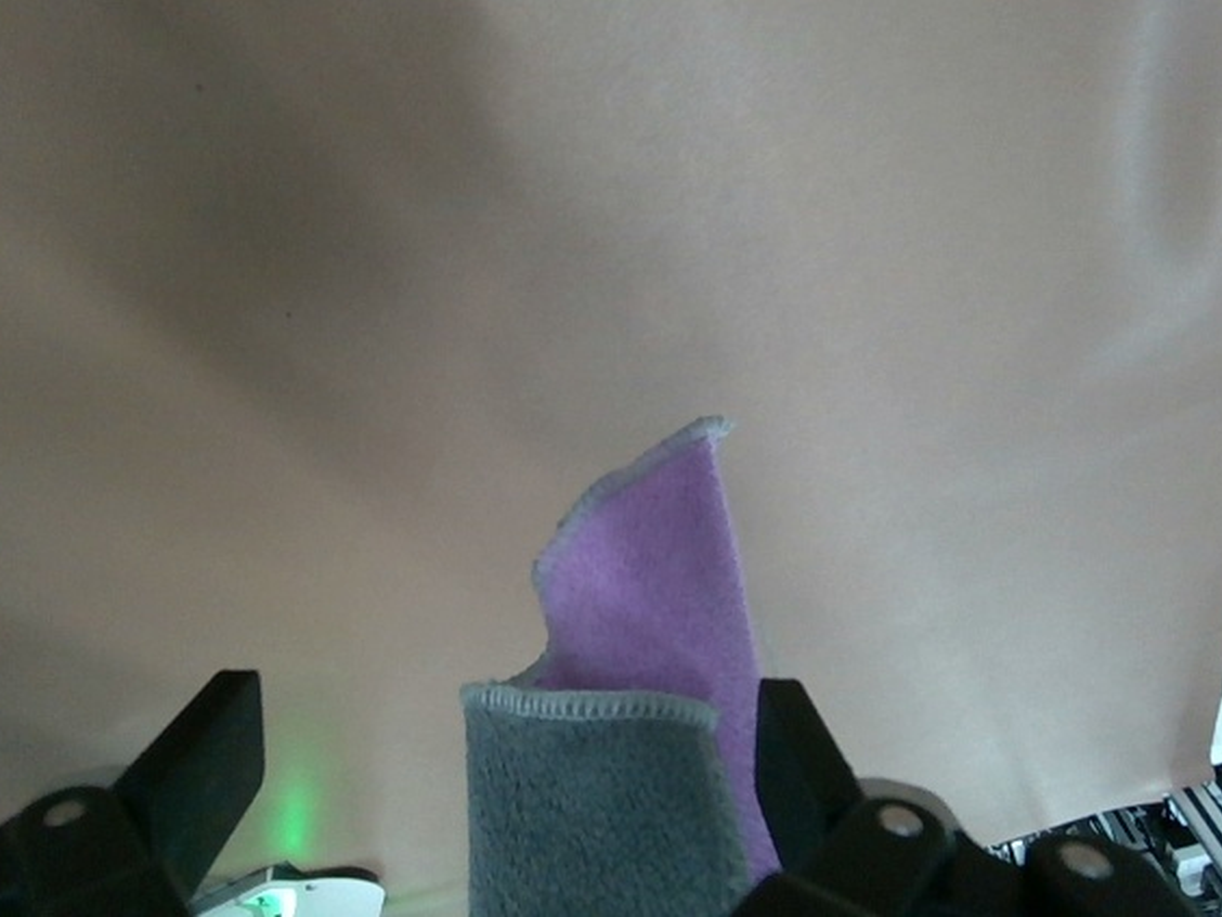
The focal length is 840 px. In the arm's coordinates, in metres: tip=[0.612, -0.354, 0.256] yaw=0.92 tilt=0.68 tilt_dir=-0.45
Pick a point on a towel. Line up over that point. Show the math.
Towel: at (612, 766)
Spot straight below the gripper: (436, 142)
Gap right in the picture ≈ 0.020 m
Gap up in the picture ≈ -0.016 m
Picture right, in the arm's axes = (cos(yaw), sin(yaw)) = (cos(0.92), sin(0.92)) = (0.606, 0.796)
Picture up, in the arm's axes = (-sin(yaw), cos(yaw)) = (-0.796, 0.606)
Move = gap right * picture right + gap up * picture up = 0.020 * (0.606, 0.796) + (-0.016) * (-0.796, 0.606) = (0.025, 0.006) m
Goal = tip + move = (0.612, -0.354) + (0.025, 0.006) = (0.637, -0.348) m
Length of the move = sqrt(0.025^2 + 0.006^2) = 0.026 m
Lined up before moving (within 0.02 m)? 0.026 >= 0.02, so no
